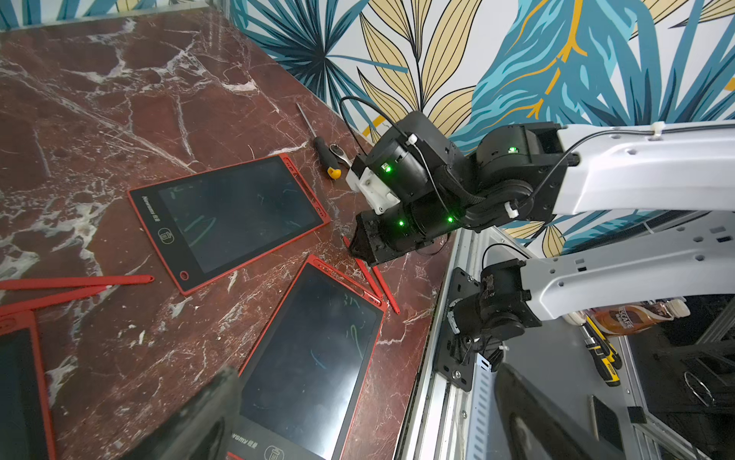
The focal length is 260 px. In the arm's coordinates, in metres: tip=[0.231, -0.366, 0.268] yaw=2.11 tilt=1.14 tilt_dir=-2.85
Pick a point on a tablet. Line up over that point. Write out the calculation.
Tablet: pixel (215, 217)
Where the gripper would land: (257, 404)
Gap right in the picture ≈ -0.100 m
Gap up in the picture ≈ 0.197 m
Picture right, in the arm's axes = (cos(yaw), sin(yaw)) = (cos(2.11), sin(2.11)) = (-0.513, 0.858)
Picture up, in the arm's axes = (-sin(yaw), cos(yaw)) = (-0.858, -0.513)
Move = gap right × picture right + gap up × picture up = -0.100 × (-0.513, 0.858) + 0.197 × (-0.858, -0.513) = (-0.118, -0.187) m
New position = tip + move = (0.231, -0.366) + (-0.118, -0.187) = (0.113, -0.553) m
Length of the move = √((-0.118)² + (-0.187)²) = 0.221 m
Lined up to begin with (within 0.02 m)? 0.221 ≥ 0.02, so no
